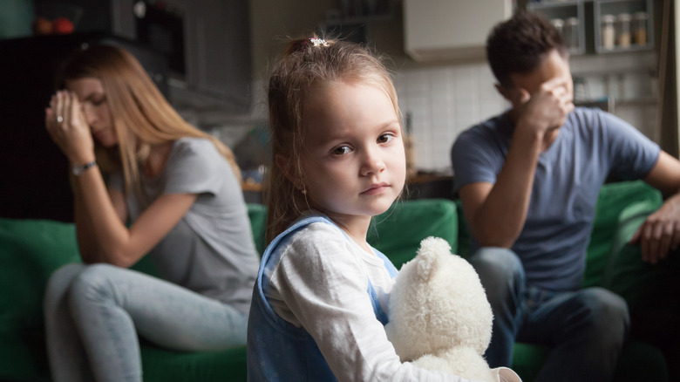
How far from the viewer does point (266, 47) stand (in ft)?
17.1

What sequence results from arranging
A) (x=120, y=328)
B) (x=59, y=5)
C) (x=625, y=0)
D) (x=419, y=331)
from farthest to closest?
(x=625, y=0) > (x=59, y=5) > (x=120, y=328) > (x=419, y=331)

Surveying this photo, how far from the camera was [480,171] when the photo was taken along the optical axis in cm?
143

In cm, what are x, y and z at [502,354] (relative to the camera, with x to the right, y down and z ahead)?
(31, 31, 108)

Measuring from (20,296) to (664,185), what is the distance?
73.1 inches

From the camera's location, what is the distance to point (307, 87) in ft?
2.13

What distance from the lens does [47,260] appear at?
71.1 inches

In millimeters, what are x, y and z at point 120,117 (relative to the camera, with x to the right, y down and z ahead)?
(-599, -201, 1552)

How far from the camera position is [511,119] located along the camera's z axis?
1548 mm

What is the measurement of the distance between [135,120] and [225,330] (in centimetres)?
63

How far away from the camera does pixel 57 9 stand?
3.39 meters

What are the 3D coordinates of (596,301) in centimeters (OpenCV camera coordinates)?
(52, 22, 116)

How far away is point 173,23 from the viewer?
163 inches

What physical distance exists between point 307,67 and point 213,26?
428 centimetres

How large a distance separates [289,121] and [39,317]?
56.2 inches

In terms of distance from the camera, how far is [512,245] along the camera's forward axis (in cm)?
141

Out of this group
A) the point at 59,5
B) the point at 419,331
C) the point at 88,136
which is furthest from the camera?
the point at 59,5

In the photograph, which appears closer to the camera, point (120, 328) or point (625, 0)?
point (120, 328)

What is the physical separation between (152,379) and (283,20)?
4.17m

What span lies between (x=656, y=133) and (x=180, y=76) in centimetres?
331

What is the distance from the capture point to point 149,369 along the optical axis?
1.41 m
